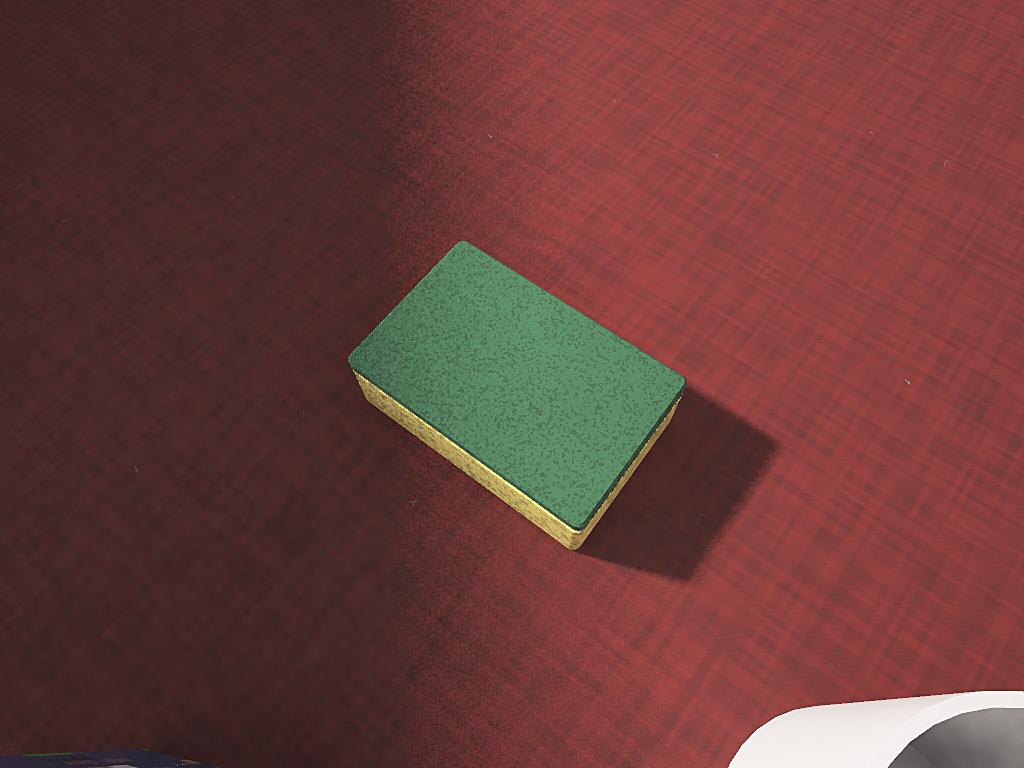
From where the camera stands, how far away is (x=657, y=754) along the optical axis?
21.8cm

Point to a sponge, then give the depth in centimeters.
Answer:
(518, 390), 23.7 centimeters

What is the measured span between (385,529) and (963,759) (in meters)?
0.183

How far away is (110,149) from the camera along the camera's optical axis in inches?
12.97

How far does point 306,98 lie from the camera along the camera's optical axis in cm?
34.2

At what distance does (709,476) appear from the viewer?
25.7cm

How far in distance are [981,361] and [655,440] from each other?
0.436 feet

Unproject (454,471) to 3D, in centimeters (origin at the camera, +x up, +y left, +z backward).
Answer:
(-3.2, 2.1, -25.9)

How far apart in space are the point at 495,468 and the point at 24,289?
0.717 ft

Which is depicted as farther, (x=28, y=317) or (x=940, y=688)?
(x=28, y=317)

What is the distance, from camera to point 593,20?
36.2 centimetres

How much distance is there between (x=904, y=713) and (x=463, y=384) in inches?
5.87

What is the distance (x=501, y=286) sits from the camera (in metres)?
0.255

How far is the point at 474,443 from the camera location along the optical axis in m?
0.229

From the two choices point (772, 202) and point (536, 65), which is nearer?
point (772, 202)

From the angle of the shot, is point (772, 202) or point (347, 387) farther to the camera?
point (772, 202)

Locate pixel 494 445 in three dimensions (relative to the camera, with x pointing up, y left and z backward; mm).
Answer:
(-20, 6, -228)

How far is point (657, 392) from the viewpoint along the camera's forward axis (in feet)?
0.773
